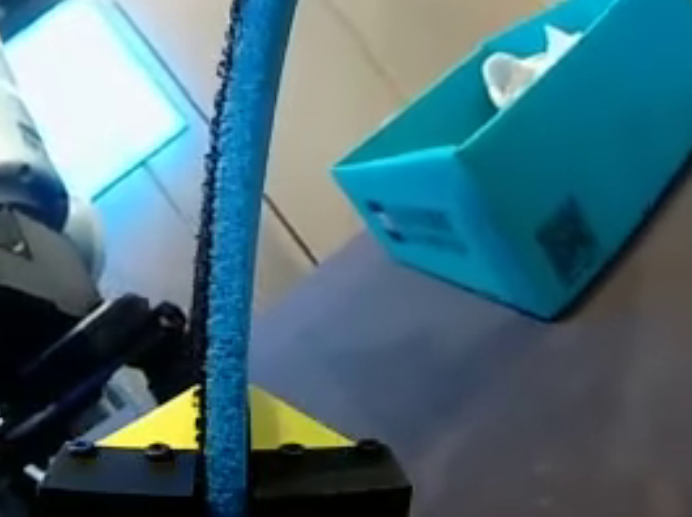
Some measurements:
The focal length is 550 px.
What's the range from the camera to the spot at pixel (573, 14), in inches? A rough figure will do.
21 inches

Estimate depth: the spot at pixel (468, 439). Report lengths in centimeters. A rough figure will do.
33 centimeters

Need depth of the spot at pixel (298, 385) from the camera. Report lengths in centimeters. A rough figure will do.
56 centimeters

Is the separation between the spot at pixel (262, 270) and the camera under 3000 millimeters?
yes

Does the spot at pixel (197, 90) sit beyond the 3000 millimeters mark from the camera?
no

